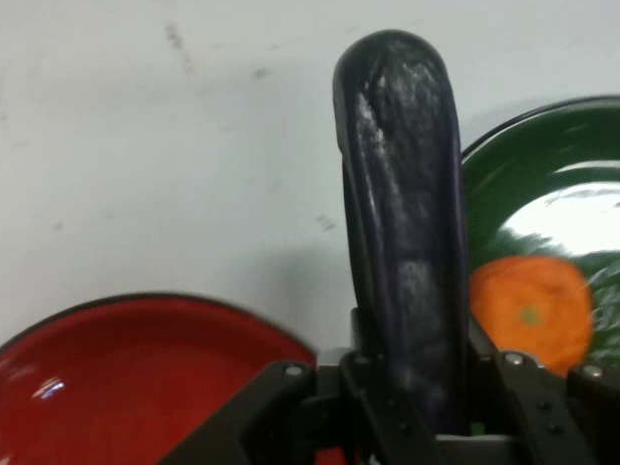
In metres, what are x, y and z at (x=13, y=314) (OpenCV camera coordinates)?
(-0.163, 0.045, 0.336)

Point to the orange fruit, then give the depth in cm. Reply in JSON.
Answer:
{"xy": [530, 314], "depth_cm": 25.9}

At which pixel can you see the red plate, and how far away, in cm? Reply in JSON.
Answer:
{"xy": [134, 384], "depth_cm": 31.6}

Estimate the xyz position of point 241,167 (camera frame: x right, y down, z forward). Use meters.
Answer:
(-0.039, -0.037, 0.346)

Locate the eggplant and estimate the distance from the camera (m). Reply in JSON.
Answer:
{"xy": [403, 244], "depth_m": 0.160}

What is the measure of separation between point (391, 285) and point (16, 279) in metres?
0.260

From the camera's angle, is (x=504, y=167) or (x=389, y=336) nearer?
(x=389, y=336)

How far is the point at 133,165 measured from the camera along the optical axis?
0.353m

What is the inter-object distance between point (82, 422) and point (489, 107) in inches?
10.94

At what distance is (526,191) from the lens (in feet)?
1.049

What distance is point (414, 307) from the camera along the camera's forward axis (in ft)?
0.519

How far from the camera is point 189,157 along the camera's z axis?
350mm

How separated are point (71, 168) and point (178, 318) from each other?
0.124 metres

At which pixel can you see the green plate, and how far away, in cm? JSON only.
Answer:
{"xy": [583, 164], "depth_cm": 31.8}

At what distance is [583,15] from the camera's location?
348mm

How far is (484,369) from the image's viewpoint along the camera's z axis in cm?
14.5

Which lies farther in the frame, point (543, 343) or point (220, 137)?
point (220, 137)

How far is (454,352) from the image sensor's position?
6.19 inches

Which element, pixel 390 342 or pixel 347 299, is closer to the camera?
pixel 390 342

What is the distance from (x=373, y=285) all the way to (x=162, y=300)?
16.1 centimetres

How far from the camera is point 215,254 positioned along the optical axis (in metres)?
0.334
